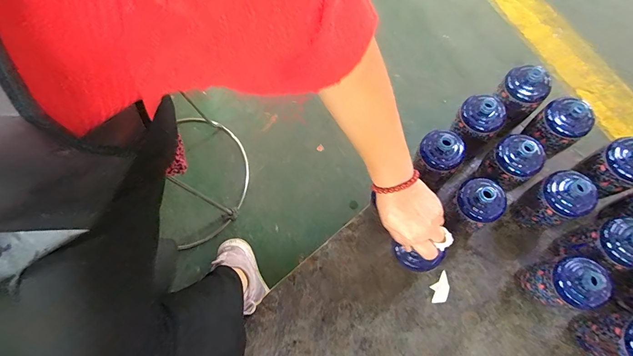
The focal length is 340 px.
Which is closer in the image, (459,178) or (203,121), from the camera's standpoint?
(459,178)

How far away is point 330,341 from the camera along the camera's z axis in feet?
2.282

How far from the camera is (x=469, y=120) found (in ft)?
2.075

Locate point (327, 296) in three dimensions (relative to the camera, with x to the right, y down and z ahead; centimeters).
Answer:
(2.4, 25.2, 72.3)

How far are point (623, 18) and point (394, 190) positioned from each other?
1062 mm

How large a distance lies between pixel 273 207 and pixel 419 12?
71.4 centimetres

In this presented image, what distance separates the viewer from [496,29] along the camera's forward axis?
972mm

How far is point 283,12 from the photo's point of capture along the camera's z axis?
22.2cm

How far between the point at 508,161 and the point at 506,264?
0.226m

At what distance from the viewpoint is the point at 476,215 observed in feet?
1.901

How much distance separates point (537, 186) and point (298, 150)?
1.818ft

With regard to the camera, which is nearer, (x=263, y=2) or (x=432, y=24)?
(x=263, y=2)

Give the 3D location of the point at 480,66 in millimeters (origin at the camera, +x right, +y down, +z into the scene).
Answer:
(445, -302, 926)

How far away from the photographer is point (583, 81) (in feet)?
2.894

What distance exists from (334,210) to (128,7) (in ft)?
2.442

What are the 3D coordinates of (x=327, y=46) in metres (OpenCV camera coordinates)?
(0.009, -0.109, 0.280)

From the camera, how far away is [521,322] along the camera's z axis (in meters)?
0.659

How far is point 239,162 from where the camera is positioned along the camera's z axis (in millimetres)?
942

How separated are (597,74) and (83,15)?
43.80 inches

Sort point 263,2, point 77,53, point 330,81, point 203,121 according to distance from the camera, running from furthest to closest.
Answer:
point 203,121, point 330,81, point 263,2, point 77,53

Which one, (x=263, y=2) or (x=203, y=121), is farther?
(x=203, y=121)

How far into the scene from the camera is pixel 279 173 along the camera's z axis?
3.042 feet

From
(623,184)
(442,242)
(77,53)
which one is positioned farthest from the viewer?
(623,184)
